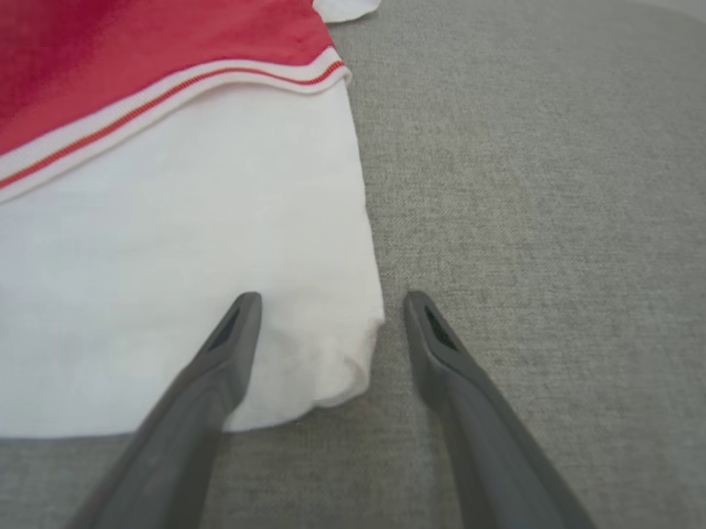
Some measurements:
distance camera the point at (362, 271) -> About 0.107 m
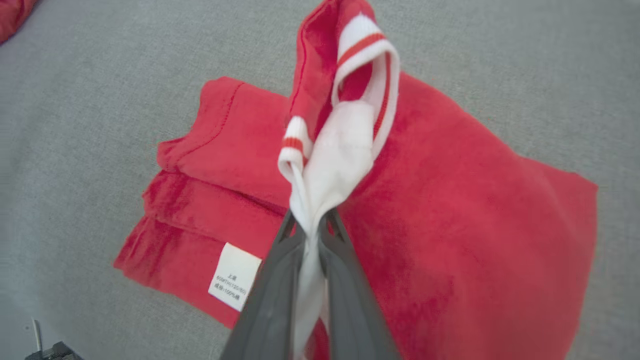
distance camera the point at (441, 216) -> About 0.149 m
